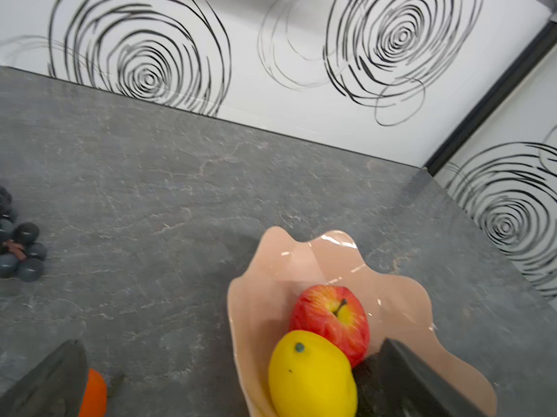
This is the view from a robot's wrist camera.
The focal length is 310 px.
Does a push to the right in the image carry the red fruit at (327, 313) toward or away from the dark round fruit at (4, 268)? Away from
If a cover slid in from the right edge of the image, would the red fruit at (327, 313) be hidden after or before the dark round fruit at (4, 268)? Before
